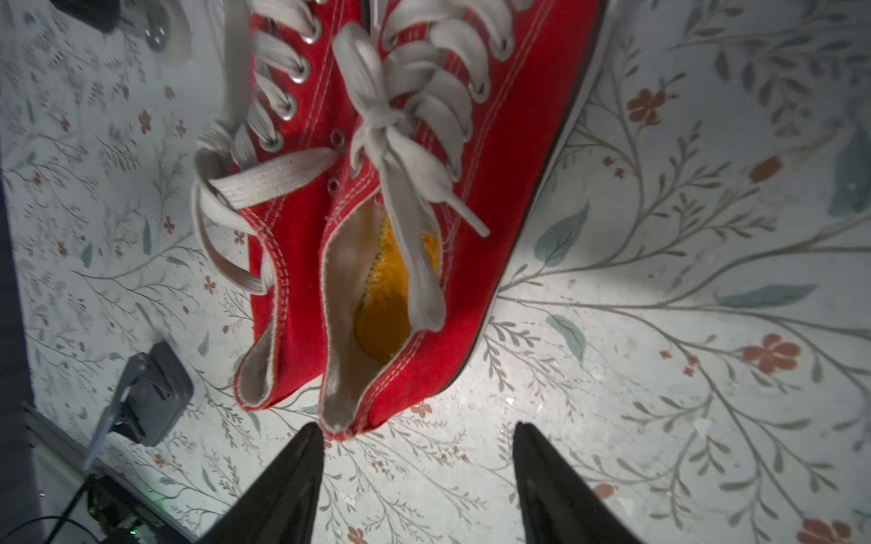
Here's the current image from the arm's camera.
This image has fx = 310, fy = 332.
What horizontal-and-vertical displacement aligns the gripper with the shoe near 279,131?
6.0 centimeters left, 7.8 centimeters up.

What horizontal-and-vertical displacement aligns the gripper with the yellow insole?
1.8 centimeters left, 2.1 centimeters up.

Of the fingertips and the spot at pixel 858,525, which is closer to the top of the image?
The fingertips.

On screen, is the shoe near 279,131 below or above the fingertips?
Above.

